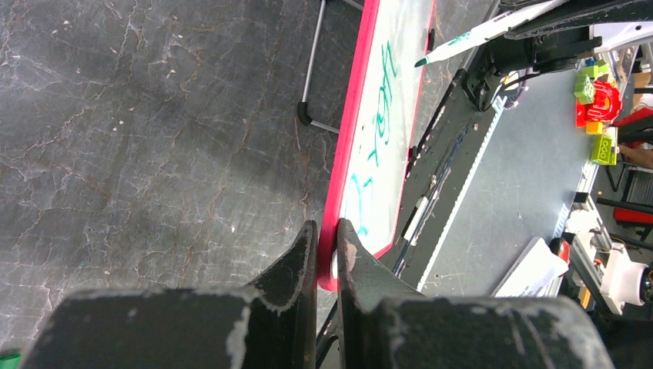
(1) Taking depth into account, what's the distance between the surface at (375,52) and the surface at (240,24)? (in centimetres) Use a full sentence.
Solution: A straight line from the surface at (375,52) to the surface at (240,24) would be 22.2 centimetres long.
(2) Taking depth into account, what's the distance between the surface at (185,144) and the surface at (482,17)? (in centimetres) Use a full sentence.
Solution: A straight line from the surface at (185,144) to the surface at (482,17) would be 51.3 centimetres long.
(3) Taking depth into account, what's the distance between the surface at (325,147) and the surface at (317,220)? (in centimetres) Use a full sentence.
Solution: A straight line from the surface at (325,147) to the surface at (317,220) would be 8.4 centimetres long.
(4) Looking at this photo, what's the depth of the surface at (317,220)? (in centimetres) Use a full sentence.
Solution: From the viewpoint of this photo, the surface at (317,220) is 38.0 centimetres away.
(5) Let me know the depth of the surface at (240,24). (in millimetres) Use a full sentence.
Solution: The camera is separated from the surface at (240,24) by 316 millimetres.
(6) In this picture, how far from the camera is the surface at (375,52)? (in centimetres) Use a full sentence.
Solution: The camera sees the surface at (375,52) at a depth of 14.7 centimetres.
